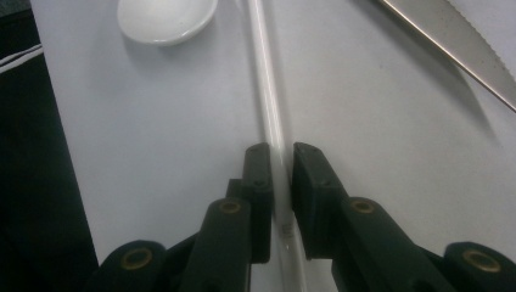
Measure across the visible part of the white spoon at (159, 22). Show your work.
Actual size ≈ 3.6 cm
Edges: (118, 22), (208, 22)
Size in pixels = 208 − 118 = 90 px
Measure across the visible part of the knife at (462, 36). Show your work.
Actual size ≈ 1.5 cm
Edges: (447, 55), (471, 26)
Size in pixels = √((471 − 447)² + (55 − 26)²) = 38 px
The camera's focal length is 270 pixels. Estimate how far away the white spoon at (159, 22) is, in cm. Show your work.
Distance = focal length × actual size ÷ size in pixels = 270 × 3.6 ÷ 90 = 10.8 cm
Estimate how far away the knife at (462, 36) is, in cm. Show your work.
Distance = focal length × actual size ÷ size in pixels = 270 × 1.5 ÷ 38 = 10.7 cm
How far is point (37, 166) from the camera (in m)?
0.164
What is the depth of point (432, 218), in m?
0.108
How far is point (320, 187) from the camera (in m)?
0.070
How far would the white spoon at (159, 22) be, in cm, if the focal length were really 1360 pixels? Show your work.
Distance = focal length × actual size ÷ size in pixels = 1360 × 3.6 ÷ 90 = 54.4 cm
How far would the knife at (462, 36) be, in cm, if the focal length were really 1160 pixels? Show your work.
Distance = focal length × actual size ÷ size in pixels = 1160 × 1.5 ÷ 38 = 45.8 cm
